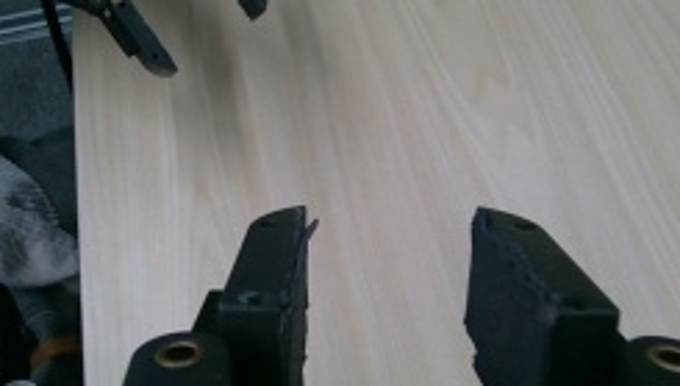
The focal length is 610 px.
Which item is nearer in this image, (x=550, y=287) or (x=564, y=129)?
(x=550, y=287)

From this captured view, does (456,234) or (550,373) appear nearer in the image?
(550,373)

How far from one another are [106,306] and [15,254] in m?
0.108

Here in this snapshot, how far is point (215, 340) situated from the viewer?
0.070 metres

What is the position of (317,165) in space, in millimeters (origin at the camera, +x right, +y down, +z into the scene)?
(-13, -16, 343)

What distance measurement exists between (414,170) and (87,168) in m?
0.191

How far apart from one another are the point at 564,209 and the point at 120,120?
0.262m

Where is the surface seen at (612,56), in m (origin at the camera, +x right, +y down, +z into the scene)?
(0.163, -0.081, 0.366)

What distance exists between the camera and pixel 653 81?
356 millimetres

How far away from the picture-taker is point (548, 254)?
0.085 meters

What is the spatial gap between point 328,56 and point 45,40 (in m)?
1.092

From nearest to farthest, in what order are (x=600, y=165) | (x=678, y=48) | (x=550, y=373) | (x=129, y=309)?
1. (x=550, y=373)
2. (x=129, y=309)
3. (x=600, y=165)
4. (x=678, y=48)

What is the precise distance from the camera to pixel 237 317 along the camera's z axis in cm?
7.2

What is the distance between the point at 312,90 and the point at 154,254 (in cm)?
13.4

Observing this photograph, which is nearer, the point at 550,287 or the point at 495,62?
the point at 550,287

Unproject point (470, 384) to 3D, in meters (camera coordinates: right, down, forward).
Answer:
(0.061, 0.090, 0.281)

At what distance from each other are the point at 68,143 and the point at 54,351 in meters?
0.188

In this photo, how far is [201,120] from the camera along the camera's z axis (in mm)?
363

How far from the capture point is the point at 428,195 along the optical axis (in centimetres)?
33.0

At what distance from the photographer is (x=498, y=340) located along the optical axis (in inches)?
3.49

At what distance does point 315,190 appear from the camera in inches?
13.22

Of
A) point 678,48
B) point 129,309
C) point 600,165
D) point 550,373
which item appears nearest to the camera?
point 550,373

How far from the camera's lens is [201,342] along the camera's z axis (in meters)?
0.070
